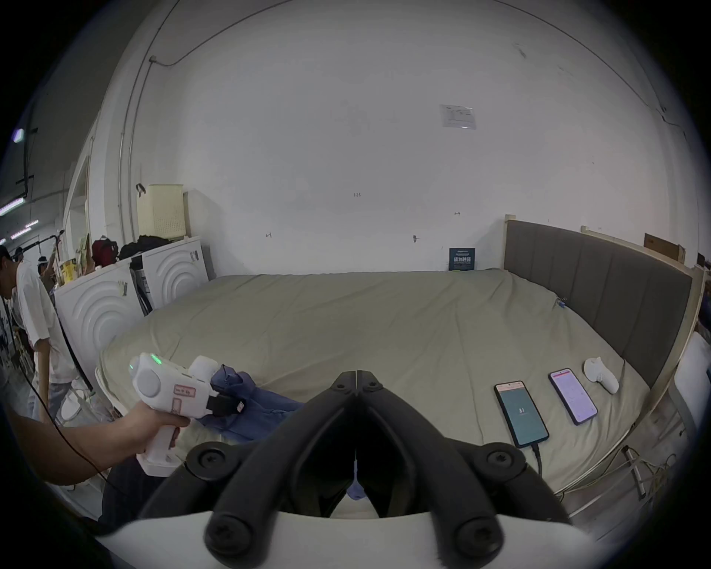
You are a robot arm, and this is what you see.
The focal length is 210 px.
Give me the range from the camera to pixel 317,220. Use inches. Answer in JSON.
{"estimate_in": 50.3}
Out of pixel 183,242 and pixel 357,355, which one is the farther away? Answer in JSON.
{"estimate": "pixel 183,242"}
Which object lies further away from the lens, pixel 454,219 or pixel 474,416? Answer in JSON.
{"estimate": "pixel 454,219"}
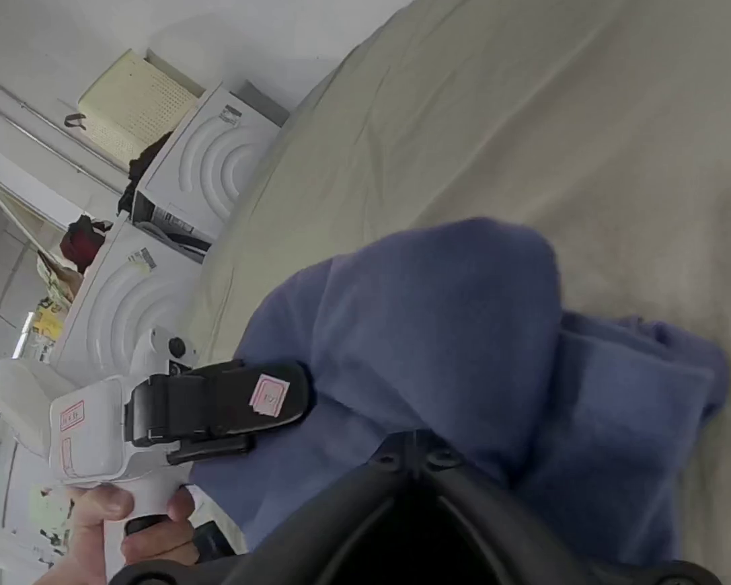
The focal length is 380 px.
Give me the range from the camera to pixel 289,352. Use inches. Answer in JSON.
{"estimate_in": 8.0}
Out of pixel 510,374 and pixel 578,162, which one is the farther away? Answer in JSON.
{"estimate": "pixel 578,162"}
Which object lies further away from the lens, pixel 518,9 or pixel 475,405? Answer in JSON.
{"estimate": "pixel 518,9"}
